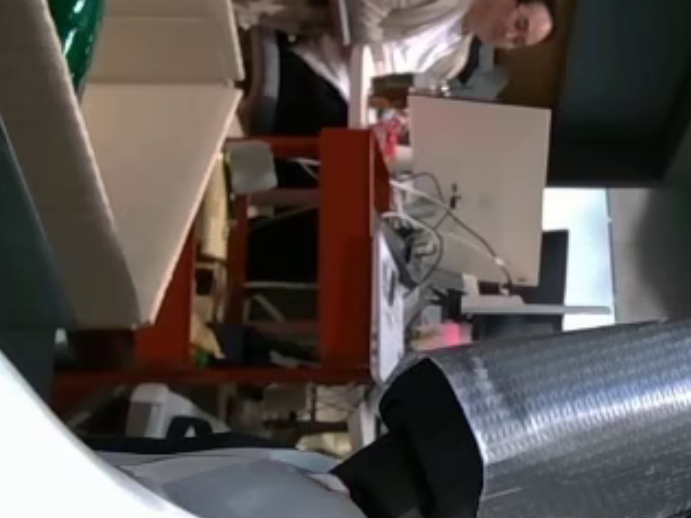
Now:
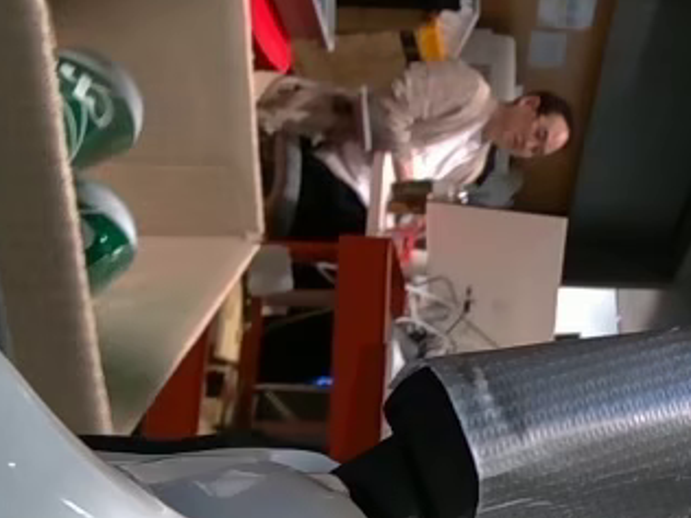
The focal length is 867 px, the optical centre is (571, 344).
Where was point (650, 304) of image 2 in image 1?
[641, 204]
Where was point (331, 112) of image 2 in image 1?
[306, 5]
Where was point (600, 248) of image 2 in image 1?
[587, 145]
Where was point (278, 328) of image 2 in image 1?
[264, 227]
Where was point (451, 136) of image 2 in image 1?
[430, 28]
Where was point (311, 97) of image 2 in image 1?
out of view
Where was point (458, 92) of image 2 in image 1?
out of view
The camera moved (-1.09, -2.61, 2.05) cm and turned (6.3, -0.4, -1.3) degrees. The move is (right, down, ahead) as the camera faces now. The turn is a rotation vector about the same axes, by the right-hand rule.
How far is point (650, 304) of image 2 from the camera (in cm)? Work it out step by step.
Match in image 1: (641, 204)
Lens distortion: small
Corrected for the turn = (641, 204) rotated by (-6.3, 0.4, 1.3) degrees = (648, 302)
Shift in x = 648 - 650 = -2 px, too small to triangulate
Estimated depth: about 587.9 cm
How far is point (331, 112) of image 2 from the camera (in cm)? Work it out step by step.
Match in image 1: (306, 5)
Lens distortion: small
Corrected for the turn = (306, 5) rotated by (-6.3, 0.4, 1.3) degrees = (328, 106)
Shift in y = 106 - 112 = -6 px, too small to triangulate
Estimated depth: about 221.8 cm
